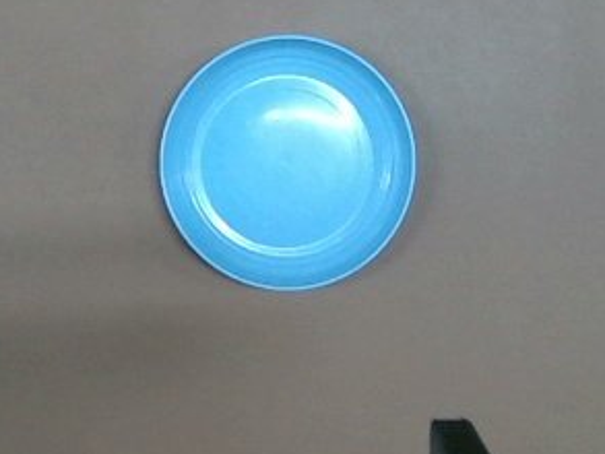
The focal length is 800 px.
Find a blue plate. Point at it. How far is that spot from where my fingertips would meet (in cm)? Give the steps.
Where the fingertips would meet: pixel (197, 432), depth ≈ 16.4 cm
Blue plate: pixel (290, 143), depth ≈ 63.8 cm
Forward = object depth - fingertip depth = 63.8 - 16.4 = 47.4 cm
Right of the fingertips ≈ 4.3 cm
Down from the fingertips ≈ -5.8 cm
Distance = √(forward² + right² + down²) = √(47.4² + 4.3² + (-5.8)²) = 47.9 cm
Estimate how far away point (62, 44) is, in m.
0.648
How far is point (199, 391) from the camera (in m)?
0.646
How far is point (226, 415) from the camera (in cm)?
64.6
